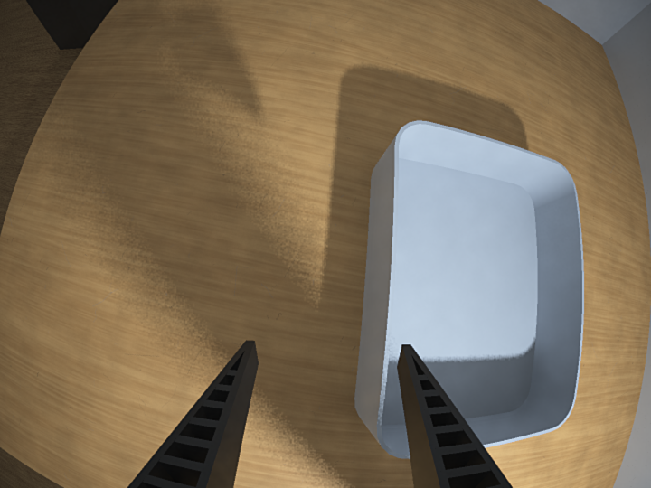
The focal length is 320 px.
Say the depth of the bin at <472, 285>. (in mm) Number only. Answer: 356
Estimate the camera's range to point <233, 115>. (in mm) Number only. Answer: 358
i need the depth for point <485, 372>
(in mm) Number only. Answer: 339
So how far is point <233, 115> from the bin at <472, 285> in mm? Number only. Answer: 352
